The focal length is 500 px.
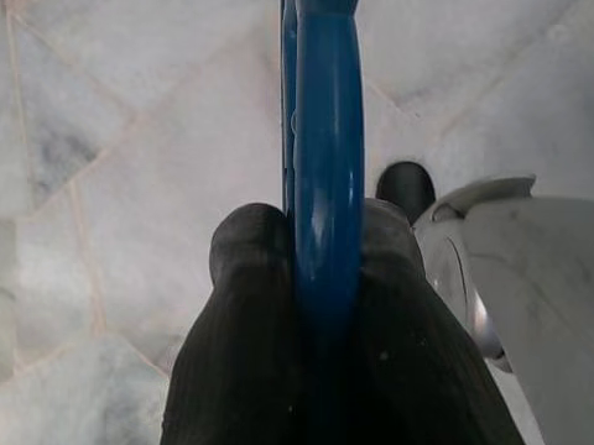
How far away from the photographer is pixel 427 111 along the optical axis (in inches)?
23.04

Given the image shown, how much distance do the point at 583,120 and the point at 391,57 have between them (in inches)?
9.08

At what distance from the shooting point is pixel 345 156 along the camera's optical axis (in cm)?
6.6

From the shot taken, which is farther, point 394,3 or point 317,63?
point 394,3

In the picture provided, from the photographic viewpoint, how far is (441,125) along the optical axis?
589mm

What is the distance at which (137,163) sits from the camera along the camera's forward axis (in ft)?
1.976

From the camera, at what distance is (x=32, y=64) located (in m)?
0.597

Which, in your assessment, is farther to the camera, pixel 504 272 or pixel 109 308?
pixel 109 308

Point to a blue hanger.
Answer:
[326, 97]

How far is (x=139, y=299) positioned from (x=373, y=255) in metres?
0.601

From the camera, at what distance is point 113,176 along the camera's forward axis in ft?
1.987

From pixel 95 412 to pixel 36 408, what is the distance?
85 mm

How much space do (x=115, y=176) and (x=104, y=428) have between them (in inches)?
13.43

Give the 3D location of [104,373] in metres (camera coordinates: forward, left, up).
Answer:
(0.644, 0.256, -0.202)

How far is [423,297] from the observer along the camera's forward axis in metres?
0.068

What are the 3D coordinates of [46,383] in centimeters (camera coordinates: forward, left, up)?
(65.0, 33.9, -21.9)

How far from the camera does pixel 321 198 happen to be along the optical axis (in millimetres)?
65

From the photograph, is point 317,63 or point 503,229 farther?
point 503,229
